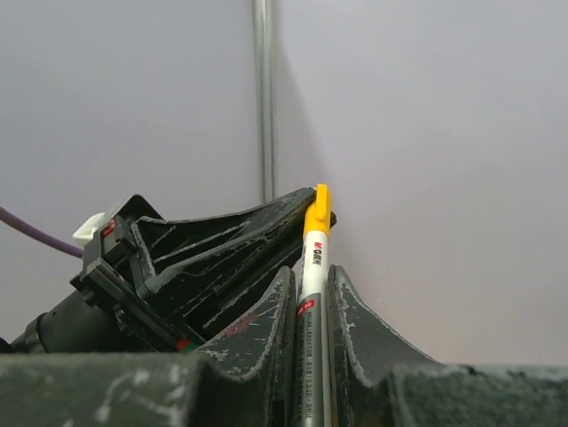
<question>Say the depth of the silver-white barrel at column 310, row 350. Answer in m. A rough figure will do.</question>
<answer>0.11</answer>
<question>If I drew a straight line from the silver-white barrel at column 310, row 350 to the surface at column 139, row 145, how long would it be? Answer in m. A rough figure will do.</question>
<answer>0.68</answer>
<question>Is the cap at column 319, row 209 out past 0.44 m from the camera?</question>
<answer>no</answer>
<question>is the surface at column 6, row 81 closer than 0.4 m to the camera</question>
<answer>no</answer>
<question>Which has the lower depth value, the surface at column 282, row 211 or the surface at column 360, row 118?</question>
<answer>surface at column 282, row 211</answer>
<question>What is the depth value of the surface at column 347, row 169? Answer in m. A rough figure will do.</question>
<answer>0.85</answer>
<question>What's the length of the vector from the cap at column 319, row 209 to the surface at column 314, row 2? Answer in m. A rough figure will do.</question>
<answer>0.82</answer>
<question>How much is the distance from the surface at column 347, row 169 to the surface at column 282, row 211? Answer in m. A rough figure will do.</question>
<answer>0.67</answer>
